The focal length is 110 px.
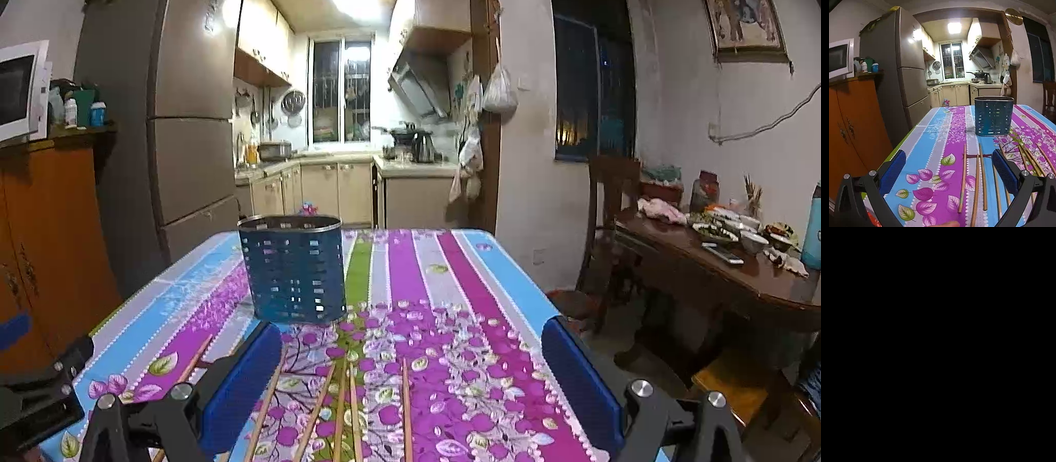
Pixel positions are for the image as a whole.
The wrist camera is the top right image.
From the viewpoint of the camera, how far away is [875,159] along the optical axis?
71.8cm

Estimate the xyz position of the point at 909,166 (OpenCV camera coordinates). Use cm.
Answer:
(-10.3, 16.0, 28.7)

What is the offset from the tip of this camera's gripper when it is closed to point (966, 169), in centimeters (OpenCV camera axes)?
(5.6, 10.7, 12.6)

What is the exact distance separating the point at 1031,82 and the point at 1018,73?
314mm

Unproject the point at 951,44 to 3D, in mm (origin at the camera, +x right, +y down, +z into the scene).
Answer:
(289, -2429, 3181)

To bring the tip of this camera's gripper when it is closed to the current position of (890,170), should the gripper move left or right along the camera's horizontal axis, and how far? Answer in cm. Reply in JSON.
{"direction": "left", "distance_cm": 5.2}

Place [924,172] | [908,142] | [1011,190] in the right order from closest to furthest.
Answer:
[1011,190]
[924,172]
[908,142]

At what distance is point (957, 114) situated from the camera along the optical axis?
650 mm

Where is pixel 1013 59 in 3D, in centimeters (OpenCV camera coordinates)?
(100.6, -79.3, 114.9)

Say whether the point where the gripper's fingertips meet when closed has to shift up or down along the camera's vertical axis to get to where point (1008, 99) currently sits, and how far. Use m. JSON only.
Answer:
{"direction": "up", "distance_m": 0.099}

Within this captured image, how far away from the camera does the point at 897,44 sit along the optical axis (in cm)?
74.0

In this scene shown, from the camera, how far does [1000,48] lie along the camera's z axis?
1534 millimetres

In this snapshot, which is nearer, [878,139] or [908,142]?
[908,142]

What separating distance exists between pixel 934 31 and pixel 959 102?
7.450 ft

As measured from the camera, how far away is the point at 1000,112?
34.4 cm

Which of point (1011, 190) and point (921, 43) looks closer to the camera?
point (1011, 190)

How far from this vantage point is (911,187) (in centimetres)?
21.3

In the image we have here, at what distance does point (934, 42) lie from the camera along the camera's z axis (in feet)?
10.352

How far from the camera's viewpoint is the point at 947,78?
11.768ft

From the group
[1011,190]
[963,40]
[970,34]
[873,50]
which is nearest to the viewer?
[1011,190]

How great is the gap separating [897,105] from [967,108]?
24.20 inches

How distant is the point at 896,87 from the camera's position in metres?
0.868

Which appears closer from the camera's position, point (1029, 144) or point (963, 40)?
point (1029, 144)

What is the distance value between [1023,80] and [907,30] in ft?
5.586

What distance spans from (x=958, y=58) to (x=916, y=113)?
121.78 inches

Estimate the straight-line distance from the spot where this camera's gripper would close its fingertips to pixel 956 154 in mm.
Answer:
212

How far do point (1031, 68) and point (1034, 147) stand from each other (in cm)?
169.0
